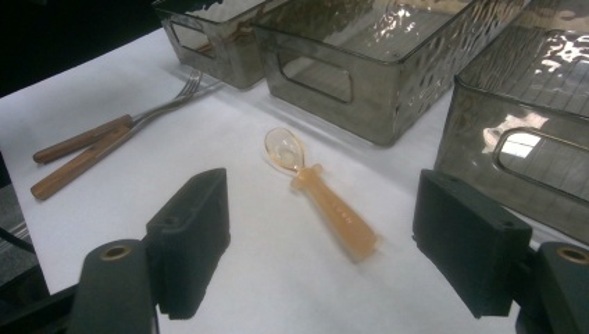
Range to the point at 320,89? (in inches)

about 10.5 in

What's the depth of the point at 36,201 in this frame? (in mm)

about 271 mm

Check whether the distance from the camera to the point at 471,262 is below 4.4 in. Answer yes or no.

yes

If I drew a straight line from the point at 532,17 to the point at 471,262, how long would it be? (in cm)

about 25.9 cm

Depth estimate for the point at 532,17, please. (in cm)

about 23.6 cm

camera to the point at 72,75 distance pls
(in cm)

about 43.8 cm

